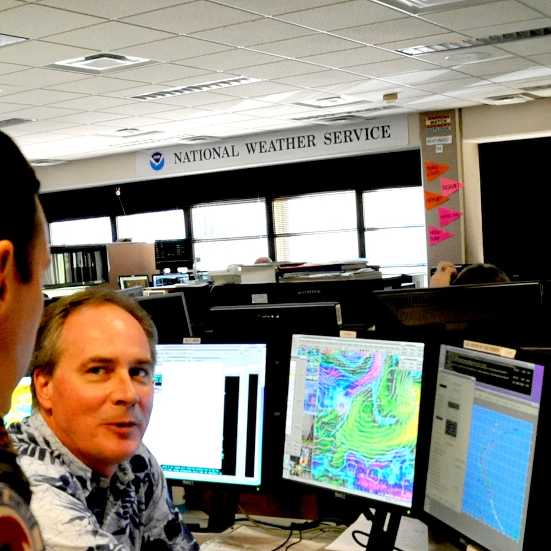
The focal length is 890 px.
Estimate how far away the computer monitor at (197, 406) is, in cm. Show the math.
Endpoints: (204, 344), (204, 482)
Real span ≈ 33.1 cm
Span in the image = 482 - 344 = 138 px
Depth = focal length * real span / span in the image = 890 * 33.1 / 138 = 213.5 cm
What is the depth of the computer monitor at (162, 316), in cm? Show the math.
Endpoints: (161, 294), (171, 343)
Real span ≈ 22.7 cm
Span in the image = sqrt((171 - 161)^2 + (343 - 294)^2) = 50 px
Depth = focal length * real span / span in the image = 890 * 22.7 / 50 = 404.1 cm
